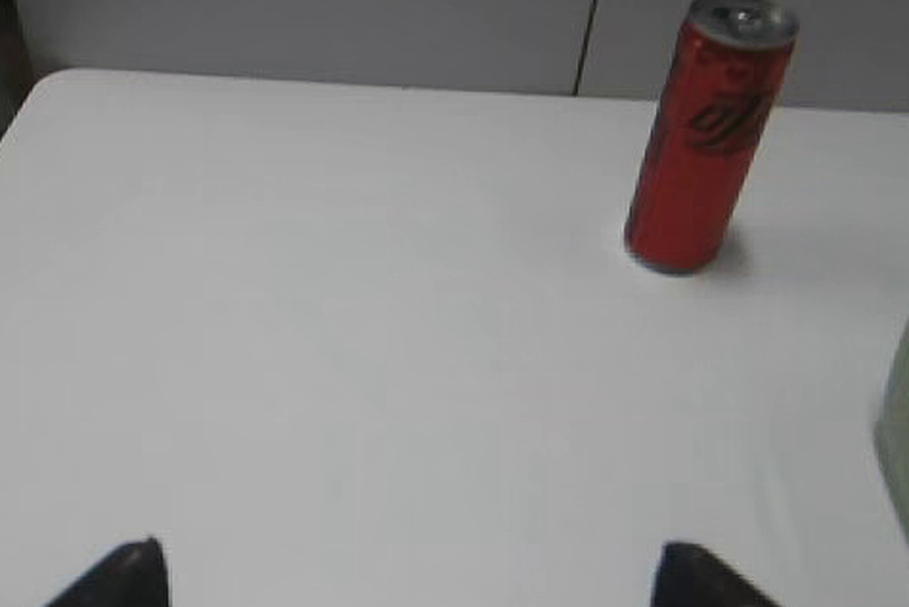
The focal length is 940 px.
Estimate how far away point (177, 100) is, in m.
0.640
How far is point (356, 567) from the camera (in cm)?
40.3
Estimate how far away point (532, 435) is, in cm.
45.4
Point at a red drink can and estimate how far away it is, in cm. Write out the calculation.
Pixel: (707, 133)
Edges: (655, 117), (756, 149)
Span in the image = √((756 - 655)² + (149 - 117)²) = 106 px
Physical span ≈ 5.3 cm
Depth = focal length × physical span / span in the image = 940 × 5.3 / 106 = 47.0 cm
